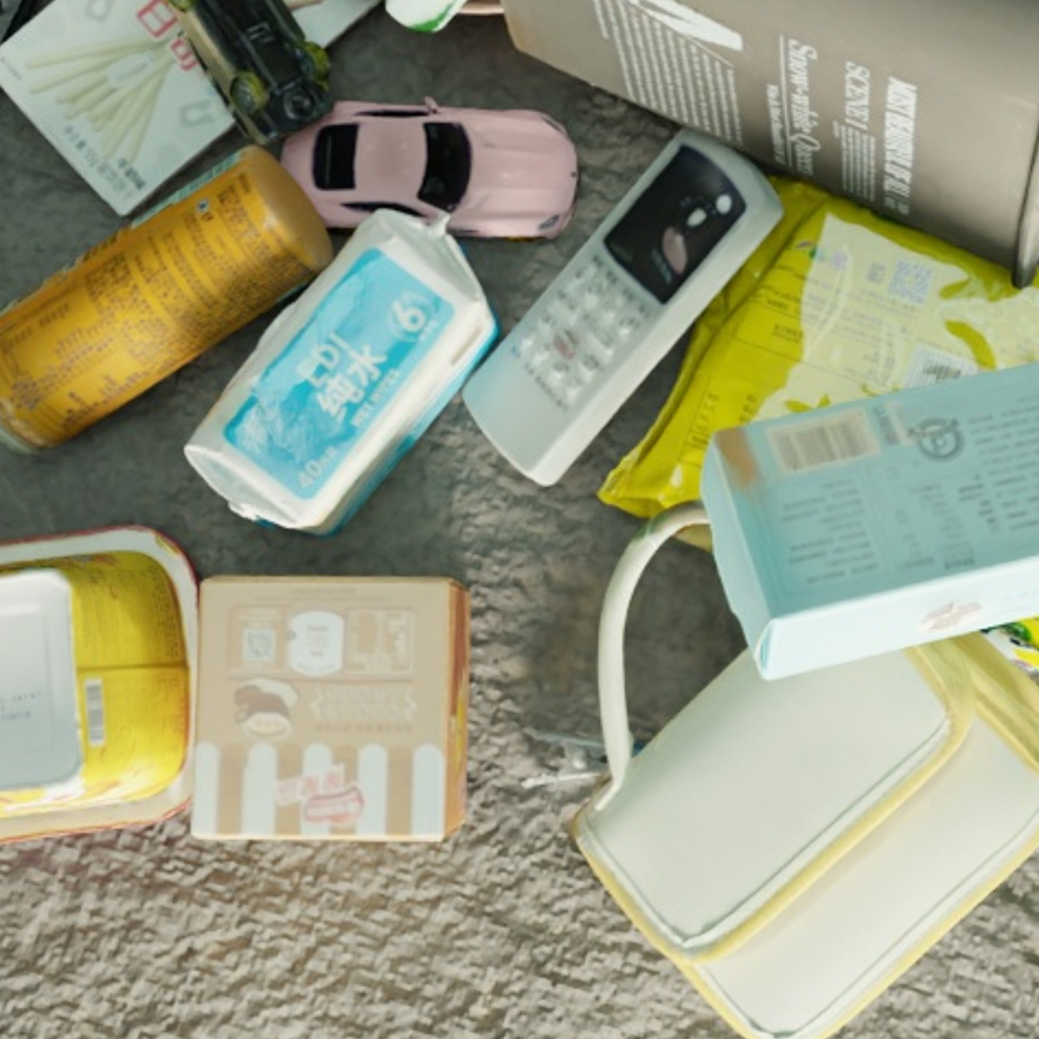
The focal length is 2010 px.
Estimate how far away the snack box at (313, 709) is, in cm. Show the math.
Edge pixels: (193, 708), (466, 708)
True size ≈ 10.4 cm
Size in the image = 466 - 193 = 273 px
Depth = focal length * true size / size in the image = 2010 * 10.4 / 273 = 76.6 cm
